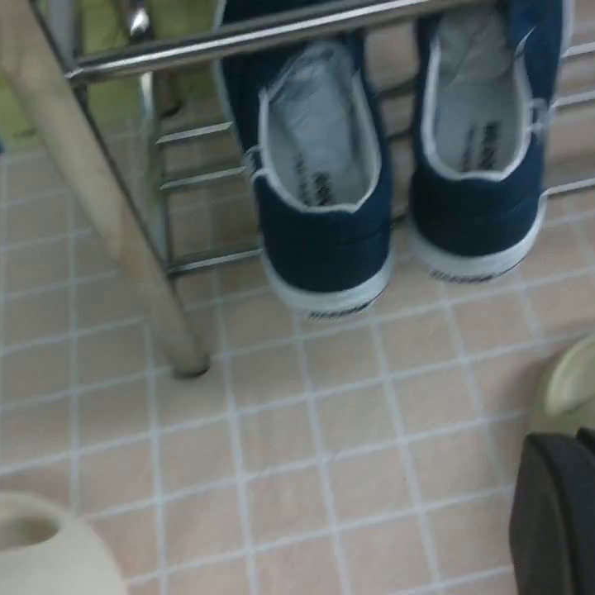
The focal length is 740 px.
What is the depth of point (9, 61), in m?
0.25
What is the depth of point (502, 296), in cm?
48.0
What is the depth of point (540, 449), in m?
0.11
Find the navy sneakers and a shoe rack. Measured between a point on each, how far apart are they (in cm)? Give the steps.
Navy sneakers: at (326, 216), depth ≈ 32.8 cm
Shoe rack: at (94, 182), depth ≈ 30.6 cm
Gap in the image plane ≈ 9.7 cm
Depth gap = 32.8 - 30.6 = 2.2 cm
Distance = √(gap in the image plane² + depth gap²) = √(9.7² + 2.2²) = 9.9 cm
